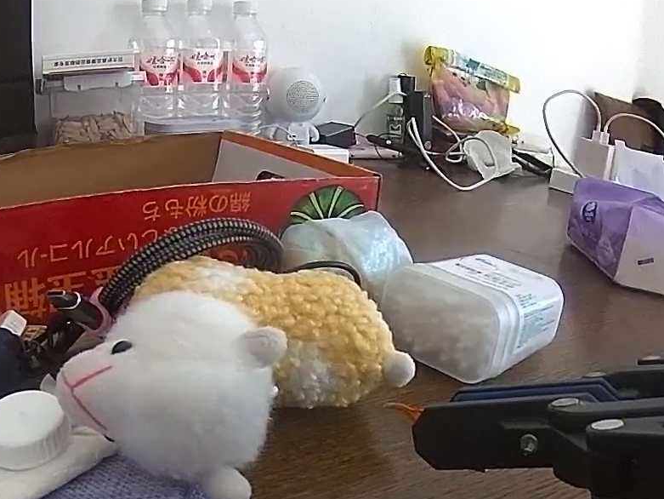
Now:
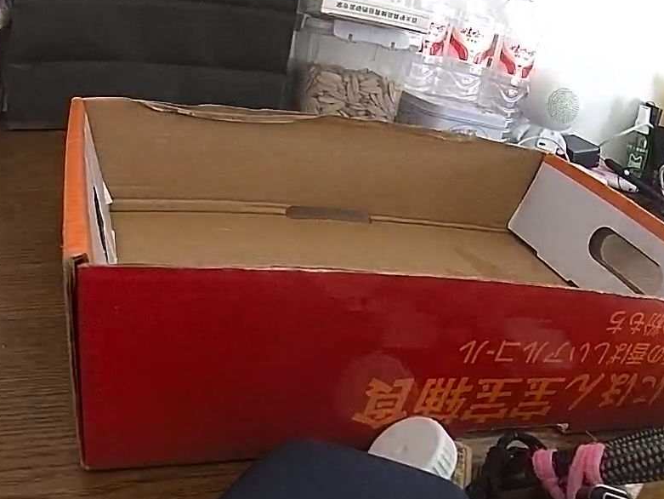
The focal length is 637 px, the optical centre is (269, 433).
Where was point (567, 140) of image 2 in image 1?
[320, 127]
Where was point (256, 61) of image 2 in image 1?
[10, 127]
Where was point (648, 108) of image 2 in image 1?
[398, 79]
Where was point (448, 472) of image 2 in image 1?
[16, 335]
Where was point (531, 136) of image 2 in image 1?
[276, 132]
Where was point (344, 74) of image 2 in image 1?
[83, 120]
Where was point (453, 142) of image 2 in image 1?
[134, 145]
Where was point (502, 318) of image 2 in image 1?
[52, 229]
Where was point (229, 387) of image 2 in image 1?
out of view
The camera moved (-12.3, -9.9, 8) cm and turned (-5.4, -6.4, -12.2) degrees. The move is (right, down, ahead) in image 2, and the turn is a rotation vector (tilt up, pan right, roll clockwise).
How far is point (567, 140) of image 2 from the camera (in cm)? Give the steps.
In image 1: (320, 127)
Lens distortion: too large to triangulate
Estimated depth: about 70.7 cm
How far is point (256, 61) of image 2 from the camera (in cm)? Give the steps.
In image 1: (10, 127)
Lens distortion: too large to triangulate
Estimated depth: about 50.1 cm
